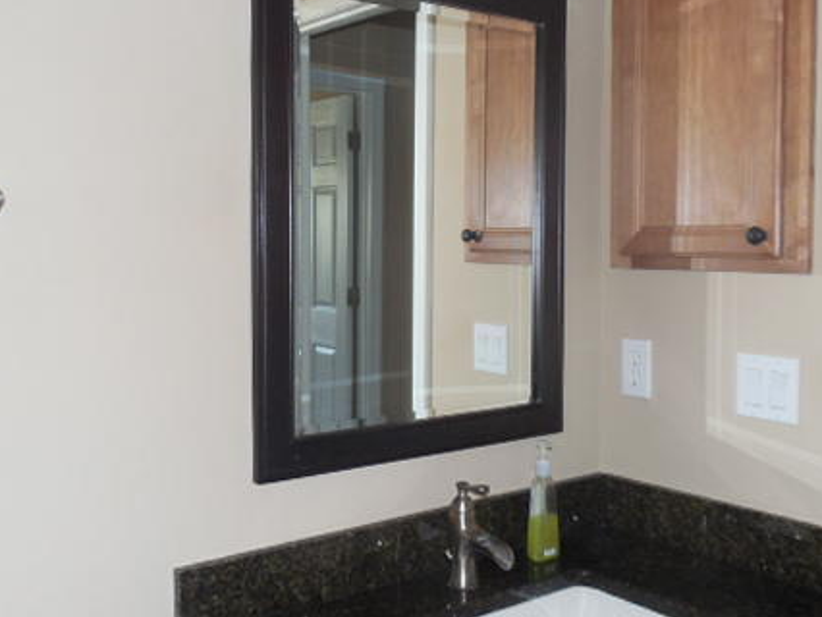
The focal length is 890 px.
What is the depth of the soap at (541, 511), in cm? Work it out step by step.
Opposite edges: (543, 442), (543, 564)
Actual size ≈ 22.8 cm
Size in the image = 564 - 442 = 122 px
Distance from the camera = focal length · actual size / size in the image = 890 · 22.8 / 122 = 166.3 cm
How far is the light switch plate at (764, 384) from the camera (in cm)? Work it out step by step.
Opposite edges: (768, 354), (769, 421)
Actual size ≈ 12.1 cm
Size in the image = √((769 - 768)² + (421 - 354)²) = 67 px
Distance from the camera = focal length · actual size / size in the image = 890 · 12.1 / 67 = 160.7 cm
